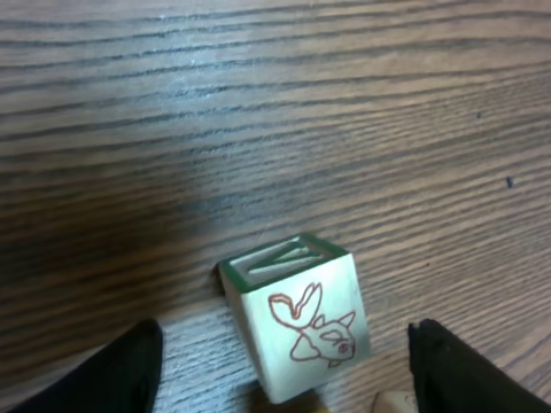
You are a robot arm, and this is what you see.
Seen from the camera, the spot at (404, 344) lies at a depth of 0.139 metres.
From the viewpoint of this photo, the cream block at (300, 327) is 0.089 metres away.
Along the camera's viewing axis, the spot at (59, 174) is 0.096 metres out.
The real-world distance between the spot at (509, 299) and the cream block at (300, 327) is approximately 0.114 metres.
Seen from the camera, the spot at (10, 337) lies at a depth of 0.096 metres.
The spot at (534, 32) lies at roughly 0.142 metres from the camera.
